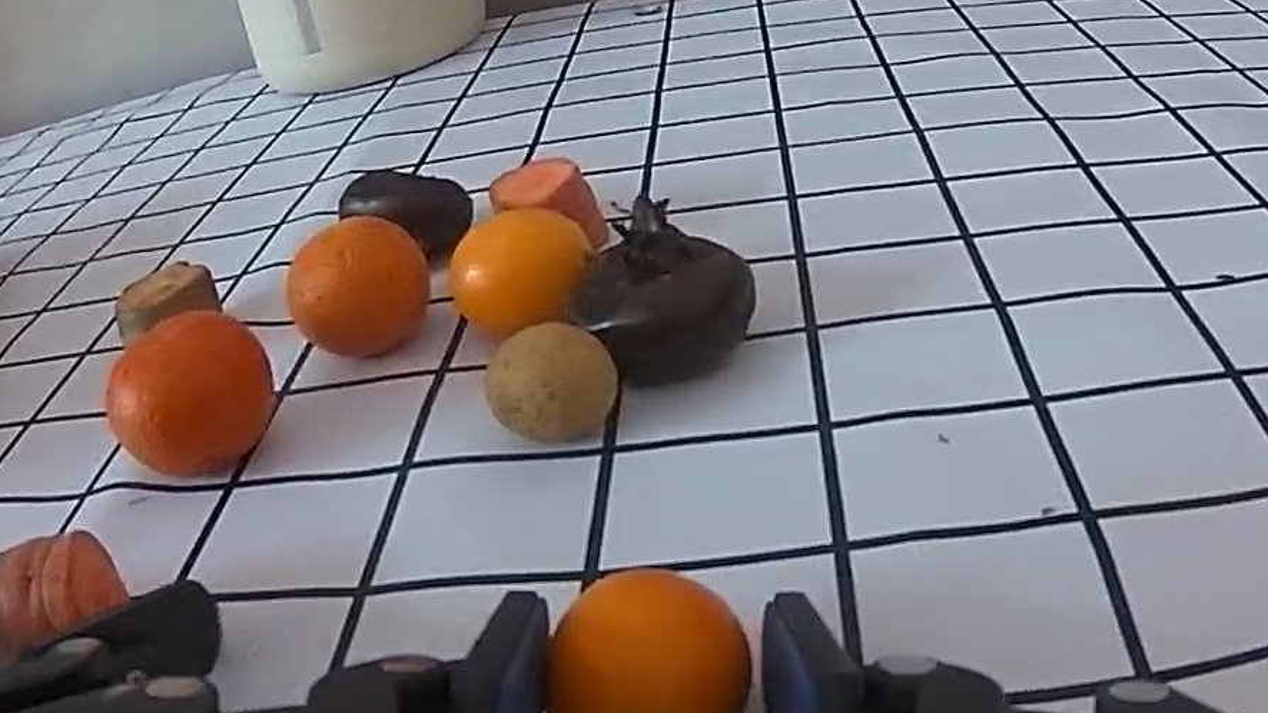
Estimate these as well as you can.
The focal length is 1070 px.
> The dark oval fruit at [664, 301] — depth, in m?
0.24m
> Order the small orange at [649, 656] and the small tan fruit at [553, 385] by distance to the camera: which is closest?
The small orange
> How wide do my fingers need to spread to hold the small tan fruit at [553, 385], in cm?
3cm
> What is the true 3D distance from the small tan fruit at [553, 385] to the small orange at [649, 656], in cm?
10cm
